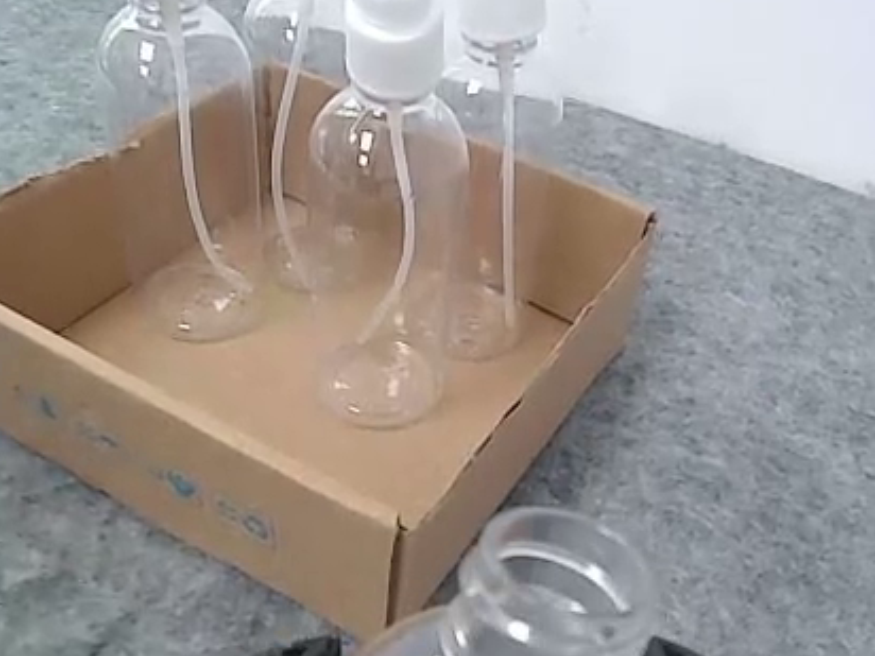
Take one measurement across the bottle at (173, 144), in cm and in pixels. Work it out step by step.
Real size ~ 4.1 cm
Edges: (113, 152), (254, 134)
Size in pixels = sqrt((254 - 113)**2 + (152 - 134)**2) = 142 px
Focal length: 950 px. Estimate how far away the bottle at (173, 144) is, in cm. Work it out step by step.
Depth = focal length * real size / size in pixels = 950 * 4.1 / 142 = 27.4 cm
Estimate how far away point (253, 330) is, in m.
0.32
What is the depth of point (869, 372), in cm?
34.8
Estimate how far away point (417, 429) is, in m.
0.30
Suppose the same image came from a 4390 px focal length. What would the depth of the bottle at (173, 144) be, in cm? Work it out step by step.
Depth = focal length * real size / size in pixels = 4390 * 4.1 / 142 = 126.8 cm
